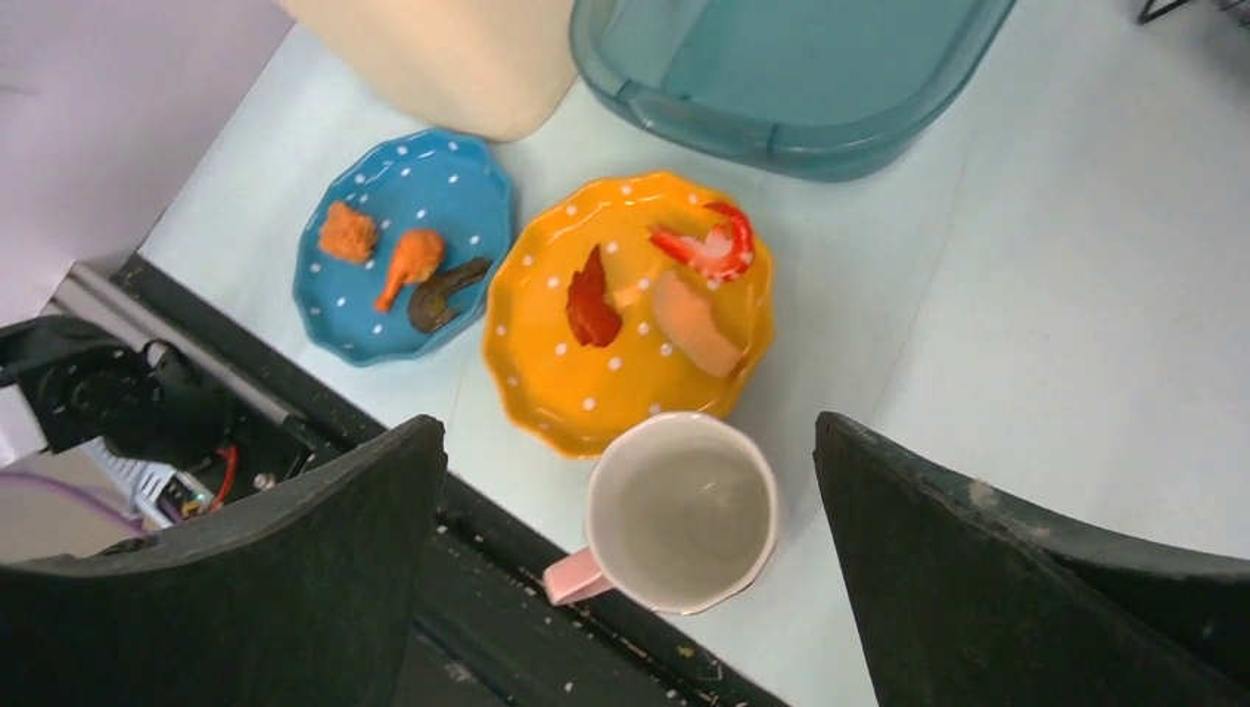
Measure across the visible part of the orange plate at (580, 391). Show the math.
Real span: about 19.5 cm
Opposite edges: (484, 353), (771, 264)
Span in pixels = sqrt((771 - 484)^2 + (353 - 264)^2) = 300 px
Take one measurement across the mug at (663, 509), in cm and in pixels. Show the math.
Real span: about 8.0 cm
Opposite edges: (656, 610), (670, 413)
Span in pixels = sqrt((670 - 656)^2 + (610 - 413)^2) = 197 px
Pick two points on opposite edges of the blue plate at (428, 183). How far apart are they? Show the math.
Real span: about 19.5 cm
Opposite edges: (352, 364), (453, 133)
Span in pixels = sqrt((453 - 352)^2 + (364 - 133)^2) = 252 px
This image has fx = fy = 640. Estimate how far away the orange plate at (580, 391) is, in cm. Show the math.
Distance = focal length * real span / span in pixels = 640 * 19.5 / 300 = 41.6 cm
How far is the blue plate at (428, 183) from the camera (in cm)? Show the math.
Distance = focal length * real span / span in pixels = 640 * 19.5 / 252 = 49.5 cm
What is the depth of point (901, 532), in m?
0.103
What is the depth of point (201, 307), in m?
0.568
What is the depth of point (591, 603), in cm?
37.5
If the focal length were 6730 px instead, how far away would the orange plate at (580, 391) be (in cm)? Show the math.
Distance = focal length * real span / span in pixels = 6730 * 19.5 / 300 = 437.4 cm
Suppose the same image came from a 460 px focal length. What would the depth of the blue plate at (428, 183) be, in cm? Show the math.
Distance = focal length * real span / span in pixels = 460 * 19.5 / 252 = 35.6 cm
